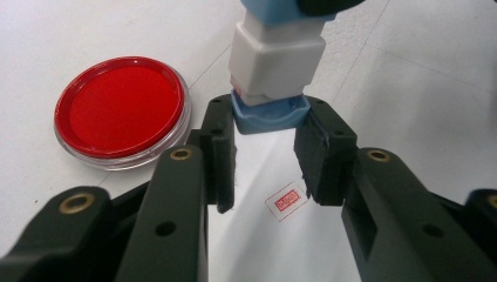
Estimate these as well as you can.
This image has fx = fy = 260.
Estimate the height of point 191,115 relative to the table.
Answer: 0.000 metres.
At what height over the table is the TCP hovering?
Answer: 0.048 metres.
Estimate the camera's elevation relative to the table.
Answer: 0.139 metres.
